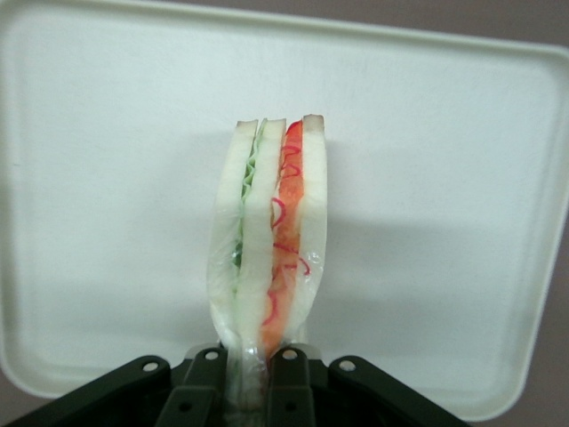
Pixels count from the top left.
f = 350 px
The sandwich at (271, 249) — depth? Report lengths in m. roughly 0.132 m
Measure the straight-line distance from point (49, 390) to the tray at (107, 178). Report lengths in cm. roughly 16.3 cm
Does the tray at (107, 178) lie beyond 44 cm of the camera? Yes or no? no
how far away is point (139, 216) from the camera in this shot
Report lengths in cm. roughly 23.4 cm
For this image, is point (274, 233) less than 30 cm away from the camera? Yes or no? yes
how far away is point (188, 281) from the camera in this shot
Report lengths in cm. roughly 24.4 cm
